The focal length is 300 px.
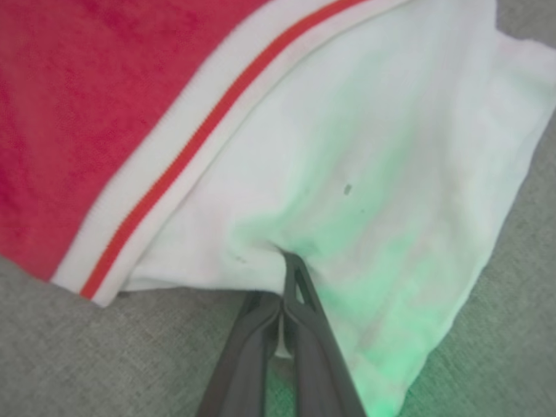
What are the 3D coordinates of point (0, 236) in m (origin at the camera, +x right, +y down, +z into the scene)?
(-0.085, 0.009, 0.089)

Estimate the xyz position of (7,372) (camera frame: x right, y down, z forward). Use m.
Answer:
(-0.090, 0.055, 0.095)

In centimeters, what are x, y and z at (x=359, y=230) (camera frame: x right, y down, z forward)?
(2.5, 0.7, 9.5)

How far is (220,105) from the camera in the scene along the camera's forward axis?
0.094 m

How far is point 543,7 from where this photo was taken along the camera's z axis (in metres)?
0.126

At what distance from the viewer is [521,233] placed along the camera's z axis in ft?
0.387

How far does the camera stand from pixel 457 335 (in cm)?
11.3

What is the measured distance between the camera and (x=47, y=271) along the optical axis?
3.54 inches

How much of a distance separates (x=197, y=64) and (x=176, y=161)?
0.031m

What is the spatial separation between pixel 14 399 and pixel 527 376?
18.9 cm

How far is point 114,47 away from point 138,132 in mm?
30

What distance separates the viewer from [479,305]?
0.115 m

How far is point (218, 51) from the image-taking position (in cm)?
9.4

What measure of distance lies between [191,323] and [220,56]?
0.283 feet

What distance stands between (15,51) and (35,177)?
0.135ft

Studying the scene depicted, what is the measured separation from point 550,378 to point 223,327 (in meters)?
0.133

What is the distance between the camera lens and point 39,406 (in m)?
0.097

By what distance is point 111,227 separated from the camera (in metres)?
0.090
